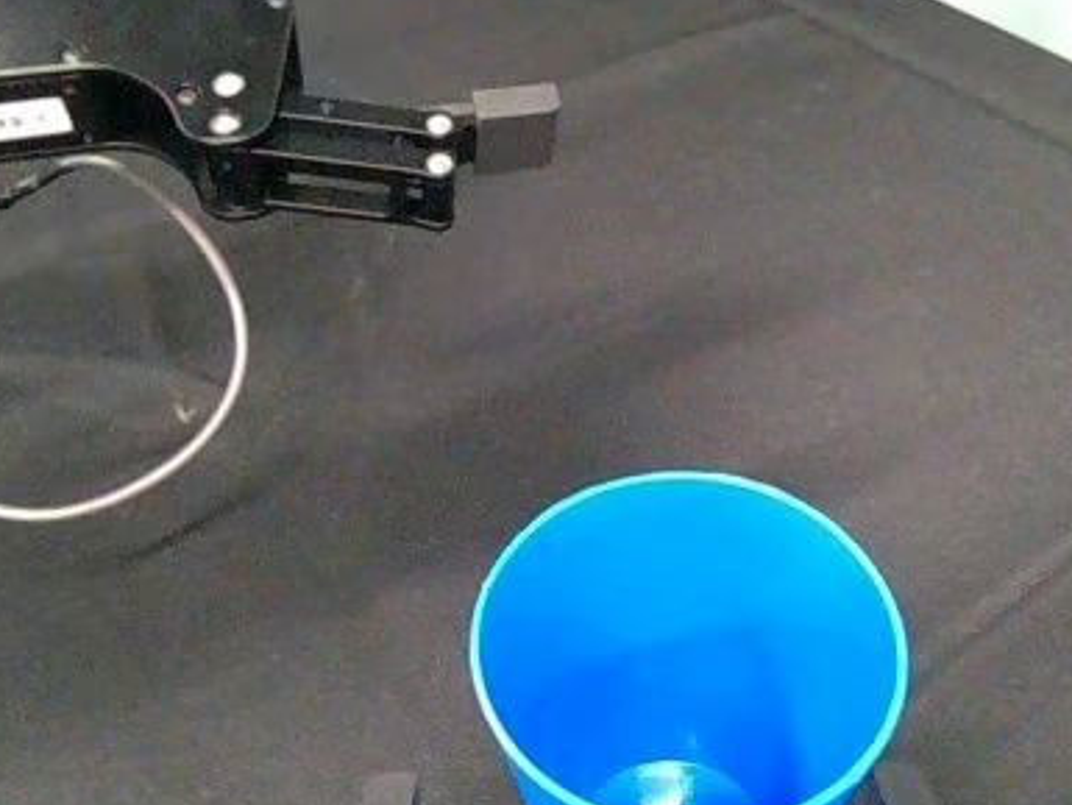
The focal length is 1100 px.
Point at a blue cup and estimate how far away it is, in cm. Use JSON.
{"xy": [689, 653], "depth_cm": 21.1}
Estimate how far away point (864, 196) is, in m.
0.38
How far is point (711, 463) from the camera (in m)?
0.30
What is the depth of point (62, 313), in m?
0.35
